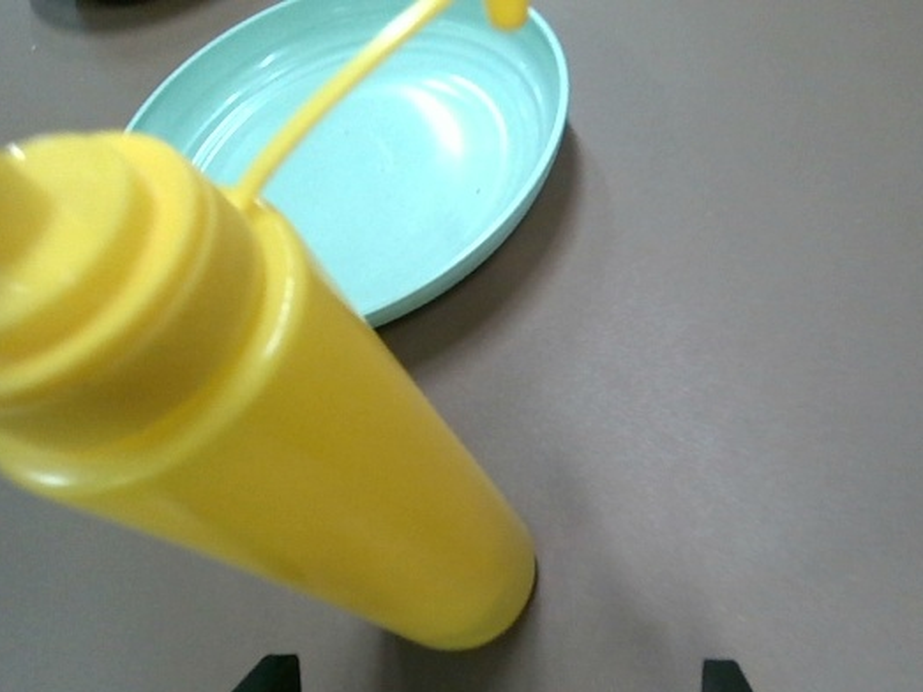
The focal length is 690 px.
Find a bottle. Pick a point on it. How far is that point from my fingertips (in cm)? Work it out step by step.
Where the fingertips would meet: at (508, 675), depth ≈ 16.4 cm
Bottle: at (186, 389), depth ≈ 7.5 cm
Forward = object depth - fingertip depth = 7.5 - 16.4 = -8.9 cm
Right of the fingertips ≈ -3.0 cm
Down from the fingertips ≈ -6.4 cm
Distance = √(forward² + right² + down²) = √((-8.9)² + (-3.0)² + (-6.4)²) = 11.4 cm
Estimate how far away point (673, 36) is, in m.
0.296
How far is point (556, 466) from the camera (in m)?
0.216
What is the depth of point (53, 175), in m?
0.075
